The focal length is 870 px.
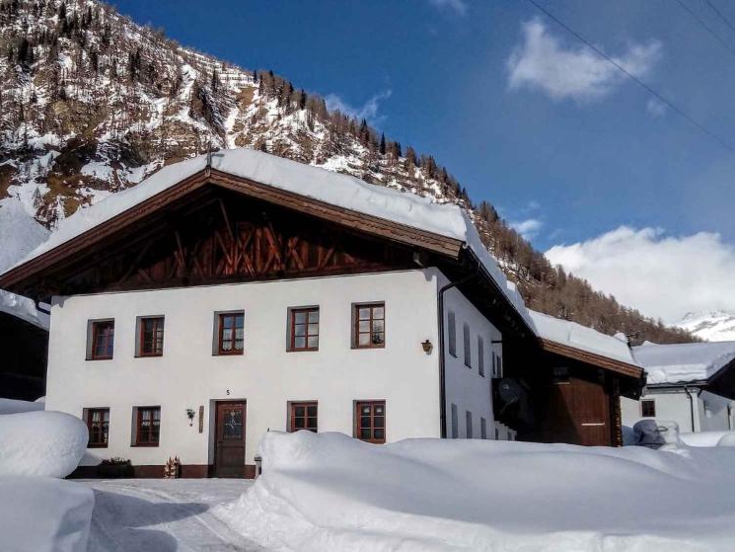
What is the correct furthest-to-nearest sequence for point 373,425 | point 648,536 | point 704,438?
point 704,438
point 373,425
point 648,536

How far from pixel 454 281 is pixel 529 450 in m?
8.40

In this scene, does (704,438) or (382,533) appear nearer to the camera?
(382,533)

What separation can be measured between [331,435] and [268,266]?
9120 mm

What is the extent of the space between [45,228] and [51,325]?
170 ft

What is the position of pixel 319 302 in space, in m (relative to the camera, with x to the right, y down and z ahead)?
(-1.08, 0.59, 19.27)

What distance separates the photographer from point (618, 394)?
82.1ft

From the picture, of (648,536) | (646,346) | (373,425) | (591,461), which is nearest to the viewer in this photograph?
(648,536)

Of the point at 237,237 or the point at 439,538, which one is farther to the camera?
the point at 237,237

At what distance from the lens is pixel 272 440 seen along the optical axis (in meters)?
10.6

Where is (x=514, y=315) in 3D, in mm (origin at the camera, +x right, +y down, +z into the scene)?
(3905, 1049, 23223)

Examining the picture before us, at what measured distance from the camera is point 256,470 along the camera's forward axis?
18163mm

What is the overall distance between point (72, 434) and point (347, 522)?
273 centimetres

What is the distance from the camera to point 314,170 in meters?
19.4

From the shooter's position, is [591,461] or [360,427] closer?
[591,461]

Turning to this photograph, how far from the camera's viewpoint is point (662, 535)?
255 inches

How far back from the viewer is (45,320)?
32.2 metres

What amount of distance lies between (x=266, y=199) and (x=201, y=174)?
172 centimetres

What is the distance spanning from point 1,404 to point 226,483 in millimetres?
12949

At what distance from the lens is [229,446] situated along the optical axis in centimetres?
1942

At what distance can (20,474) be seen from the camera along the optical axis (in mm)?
7616

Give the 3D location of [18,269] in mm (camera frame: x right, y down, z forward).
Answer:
(-8430, -167, 20750)

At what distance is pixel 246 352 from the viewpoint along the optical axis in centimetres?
1962
